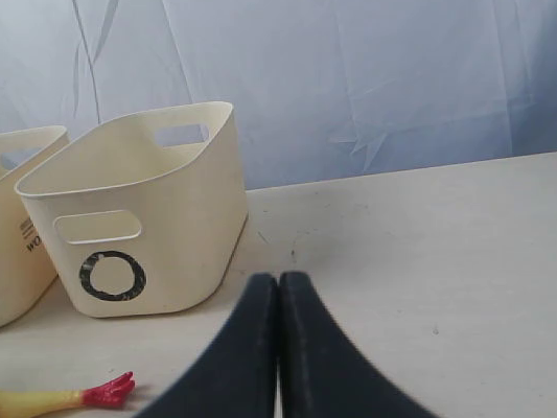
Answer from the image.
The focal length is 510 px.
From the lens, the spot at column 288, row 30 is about 75 cm away.
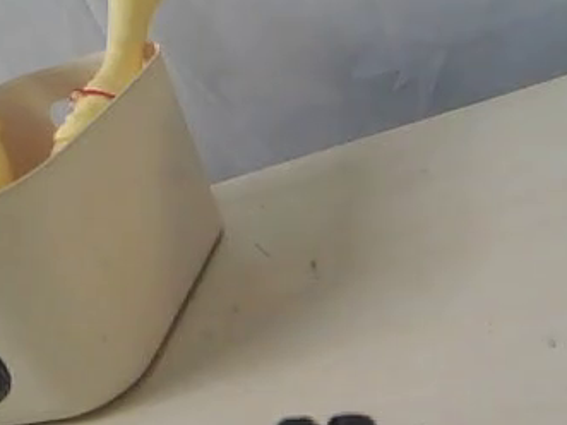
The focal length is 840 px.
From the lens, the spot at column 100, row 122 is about 48 cm away.
